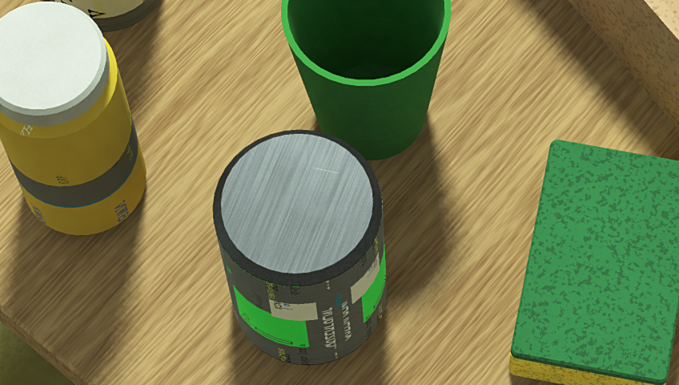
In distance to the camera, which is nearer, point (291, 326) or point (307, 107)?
point (291, 326)

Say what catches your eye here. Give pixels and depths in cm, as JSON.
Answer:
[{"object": "jar", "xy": [67, 119], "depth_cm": 95.4}]

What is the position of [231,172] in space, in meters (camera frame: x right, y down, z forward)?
(-0.047, -0.009, 0.956)

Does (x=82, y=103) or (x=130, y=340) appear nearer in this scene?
(x=82, y=103)

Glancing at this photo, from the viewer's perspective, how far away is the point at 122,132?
1002mm

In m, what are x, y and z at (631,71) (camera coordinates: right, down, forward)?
(0.145, -0.060, 1.089)

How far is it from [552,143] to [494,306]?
0.083 meters

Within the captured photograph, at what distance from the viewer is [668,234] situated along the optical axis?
1.023 meters

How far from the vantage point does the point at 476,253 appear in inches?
41.54

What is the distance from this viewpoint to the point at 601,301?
1010 mm

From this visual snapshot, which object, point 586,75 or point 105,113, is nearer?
point 105,113

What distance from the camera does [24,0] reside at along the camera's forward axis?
1121 mm

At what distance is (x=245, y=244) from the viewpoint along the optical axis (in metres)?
0.942

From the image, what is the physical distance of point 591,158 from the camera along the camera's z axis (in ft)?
3.412

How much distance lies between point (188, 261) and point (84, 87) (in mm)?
142

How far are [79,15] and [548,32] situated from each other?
0.260m

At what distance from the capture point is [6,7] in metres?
1.120

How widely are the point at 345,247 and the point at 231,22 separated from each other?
21.2 centimetres
